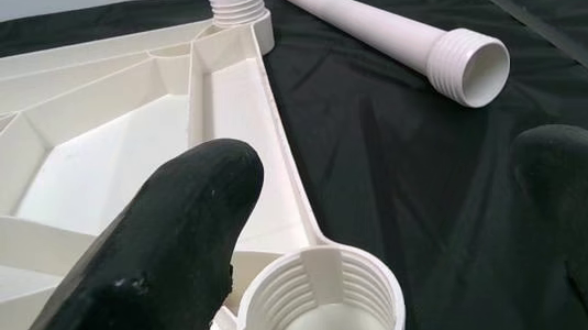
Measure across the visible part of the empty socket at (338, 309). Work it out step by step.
Physical span ≈ 5.8 cm
Edge pixels: (240, 309), (405, 309)
Span in the image = 405 − 240 = 165 px
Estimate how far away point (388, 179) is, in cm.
26.4
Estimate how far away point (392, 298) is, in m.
0.162
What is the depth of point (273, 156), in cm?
28.6
